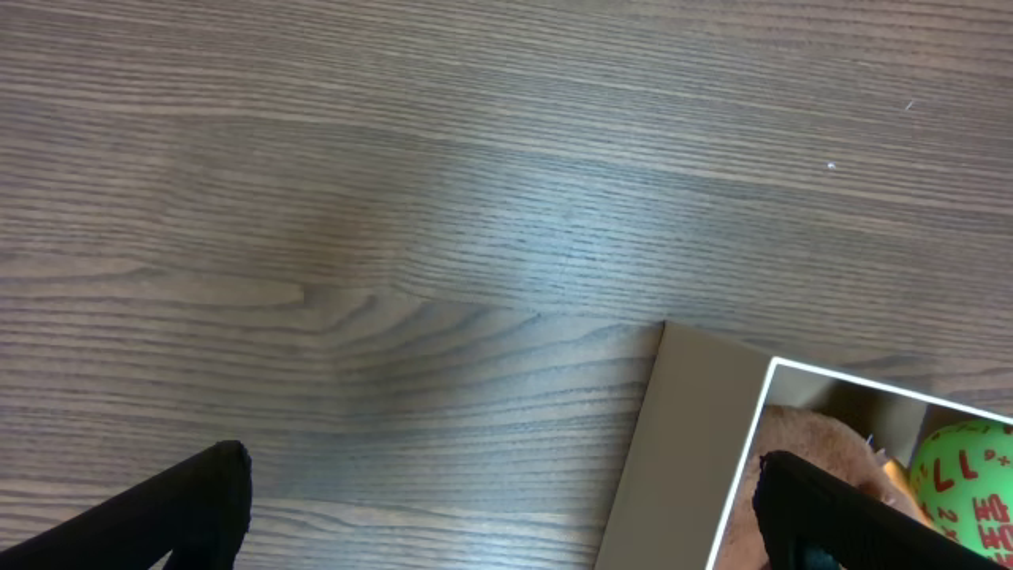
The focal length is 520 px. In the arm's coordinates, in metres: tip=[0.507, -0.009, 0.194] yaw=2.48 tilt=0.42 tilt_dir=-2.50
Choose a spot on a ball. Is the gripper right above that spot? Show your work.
Ball: at (966, 485)
Spot straight below the gripper: (466, 326)
Error right in the image: about 0.214 m
Error up in the image: about -0.058 m
Image right, in the arm's axes = (cos(yaw), sin(yaw)) = (cos(2.48), sin(2.48)) = (-0.789, 0.614)
Image up, in the arm's axes = (-sin(yaw), cos(yaw)) = (-0.614, -0.789)
Move = error right * image right + error up * image up = 0.214 * (-0.789, 0.614) + (-0.058) * (-0.614, -0.789) = (-0.133, 0.177) m
Goal = tip + move = (0.507, -0.009) + (-0.133, 0.177) = (0.374, 0.168) m
Length of the move = sqrt((-0.133)^2 + 0.177^2) = 0.221 m
Lined up (within 0.02 m)? 0.221 >= 0.02, so no
